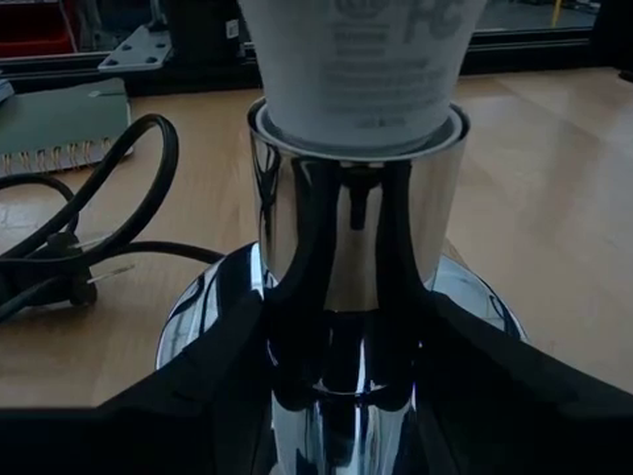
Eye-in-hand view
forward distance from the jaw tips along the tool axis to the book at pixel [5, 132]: 8.4 inches
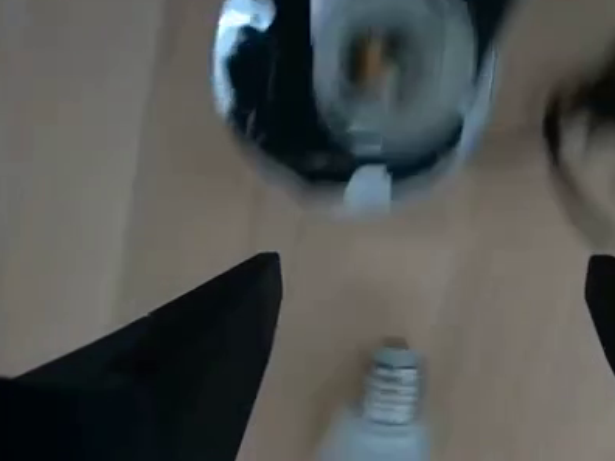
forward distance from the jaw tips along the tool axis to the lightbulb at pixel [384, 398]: 3.2 inches
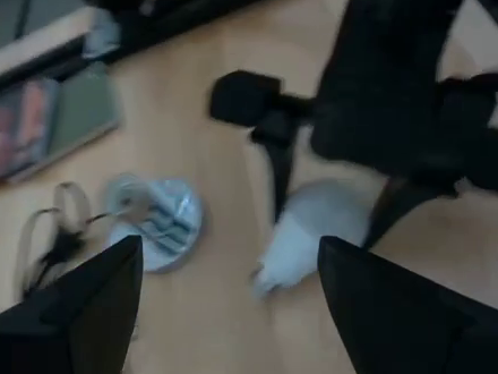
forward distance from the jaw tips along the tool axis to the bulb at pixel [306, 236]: 5.3 inches
